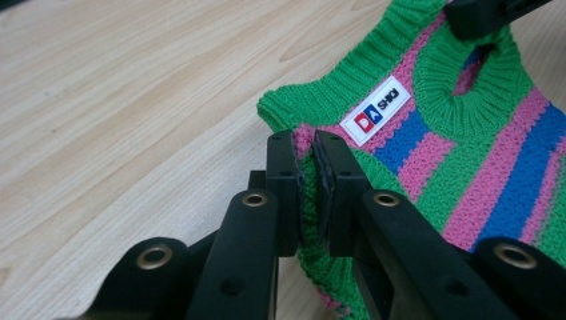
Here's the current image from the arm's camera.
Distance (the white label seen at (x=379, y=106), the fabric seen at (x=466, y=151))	0.048 metres
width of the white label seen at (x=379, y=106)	0.014 metres
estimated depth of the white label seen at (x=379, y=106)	0.130 metres
